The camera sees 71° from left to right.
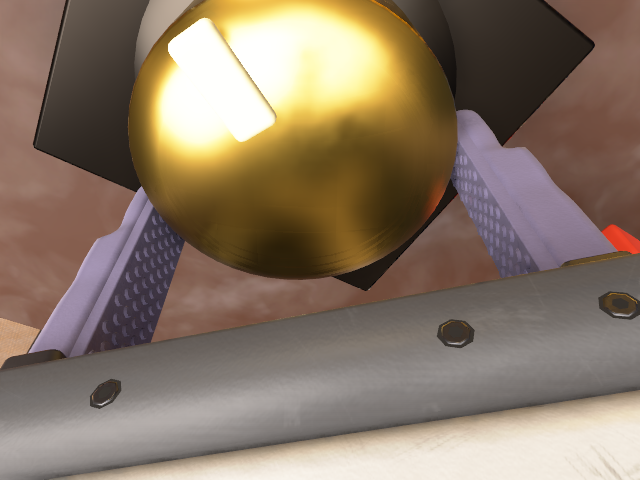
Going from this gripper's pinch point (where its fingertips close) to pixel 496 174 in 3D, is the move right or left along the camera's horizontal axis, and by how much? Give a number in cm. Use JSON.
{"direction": "right", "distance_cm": 4.7}

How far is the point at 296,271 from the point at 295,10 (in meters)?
0.075

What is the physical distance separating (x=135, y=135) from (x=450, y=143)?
0.278 ft

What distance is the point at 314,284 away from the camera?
0.293 m

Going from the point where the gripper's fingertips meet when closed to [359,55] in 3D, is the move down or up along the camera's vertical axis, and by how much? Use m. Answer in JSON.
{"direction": "up", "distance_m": 0.019}

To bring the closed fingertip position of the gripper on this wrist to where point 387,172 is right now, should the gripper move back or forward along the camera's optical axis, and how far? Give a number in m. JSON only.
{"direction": "back", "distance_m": 0.030}

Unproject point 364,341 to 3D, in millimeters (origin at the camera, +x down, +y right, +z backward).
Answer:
(14, 6, -62)

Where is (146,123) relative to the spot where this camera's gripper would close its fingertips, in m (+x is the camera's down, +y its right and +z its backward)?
(-0.007, -0.040, 0.037)

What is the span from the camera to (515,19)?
0.149 metres

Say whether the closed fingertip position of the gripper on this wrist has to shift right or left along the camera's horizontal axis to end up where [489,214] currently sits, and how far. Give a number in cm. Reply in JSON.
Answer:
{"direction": "right", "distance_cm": 4.4}

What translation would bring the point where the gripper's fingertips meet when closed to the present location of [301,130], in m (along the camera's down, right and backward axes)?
(-0.005, 0.000, 0.038)

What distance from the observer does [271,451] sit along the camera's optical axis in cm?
5.3

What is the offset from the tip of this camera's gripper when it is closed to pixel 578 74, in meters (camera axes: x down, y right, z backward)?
(-0.055, 0.126, -0.060)

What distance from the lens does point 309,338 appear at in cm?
6.4

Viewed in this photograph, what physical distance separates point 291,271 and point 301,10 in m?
0.075

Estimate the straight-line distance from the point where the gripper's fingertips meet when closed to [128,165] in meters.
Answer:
0.078

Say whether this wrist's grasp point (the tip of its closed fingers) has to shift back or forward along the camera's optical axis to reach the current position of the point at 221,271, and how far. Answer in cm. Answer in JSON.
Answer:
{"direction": "forward", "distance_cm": 13.3}

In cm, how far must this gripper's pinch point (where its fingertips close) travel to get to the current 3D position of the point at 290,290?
15.6

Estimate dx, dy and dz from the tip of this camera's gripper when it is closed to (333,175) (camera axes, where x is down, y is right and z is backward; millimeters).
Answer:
(5, 8, 30)

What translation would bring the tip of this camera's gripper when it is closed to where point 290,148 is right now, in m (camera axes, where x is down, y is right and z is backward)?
(-0.001, -0.003, 0.035)
